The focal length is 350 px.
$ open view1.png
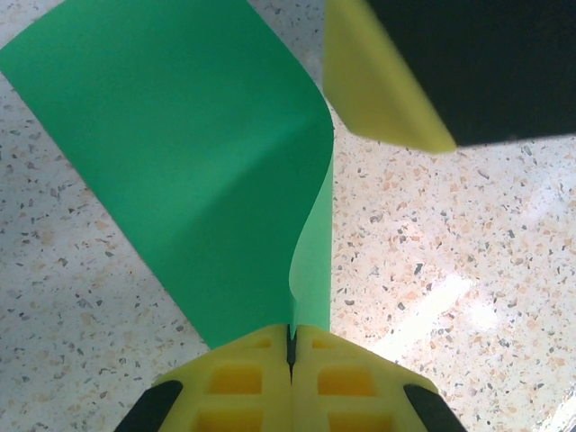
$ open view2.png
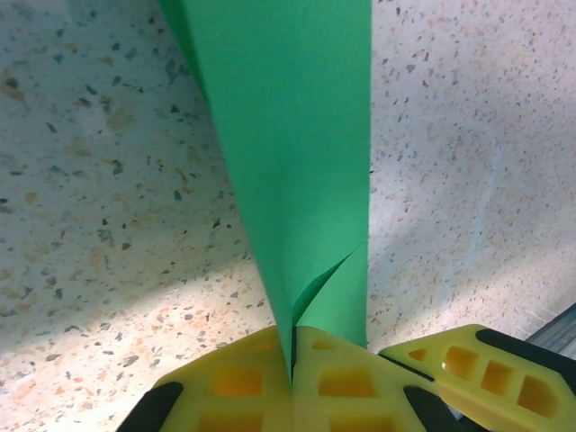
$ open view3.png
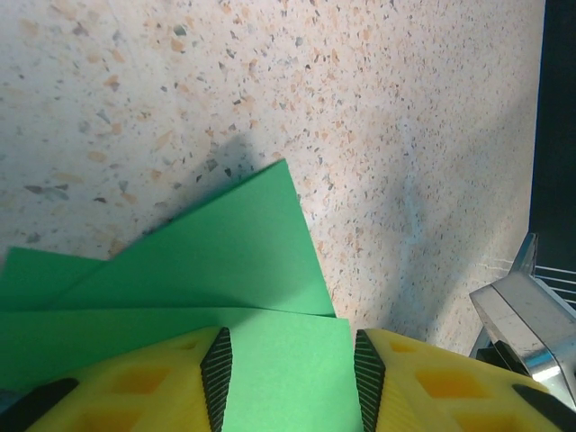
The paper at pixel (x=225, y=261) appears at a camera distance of 94 millimeters.
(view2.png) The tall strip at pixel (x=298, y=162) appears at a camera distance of 113 millimeters.
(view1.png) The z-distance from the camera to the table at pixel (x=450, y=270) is 154 millimeters.
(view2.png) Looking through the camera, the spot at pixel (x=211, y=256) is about 109 millimeters away.
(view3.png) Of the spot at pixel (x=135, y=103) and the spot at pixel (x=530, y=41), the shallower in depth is the spot at pixel (x=135, y=103).
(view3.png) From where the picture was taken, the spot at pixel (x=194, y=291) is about 88 millimeters away.
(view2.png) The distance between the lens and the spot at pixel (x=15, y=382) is 88 millimeters.
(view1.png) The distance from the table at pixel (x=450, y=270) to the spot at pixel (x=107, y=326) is 145 millimeters.
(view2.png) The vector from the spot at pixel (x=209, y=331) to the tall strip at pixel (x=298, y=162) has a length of 64 millimeters.
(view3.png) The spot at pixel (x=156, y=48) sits 77 millimeters from the camera.
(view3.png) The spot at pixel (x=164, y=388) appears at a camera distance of 61 millimeters.
